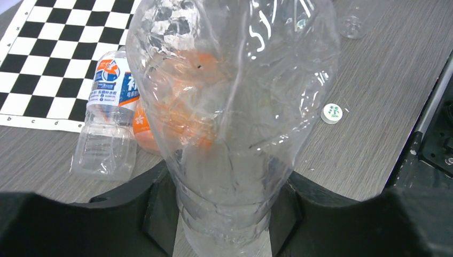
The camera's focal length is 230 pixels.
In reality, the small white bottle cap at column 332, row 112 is 3.1 cm wide.
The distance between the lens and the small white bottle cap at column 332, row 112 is 35.0 cm.
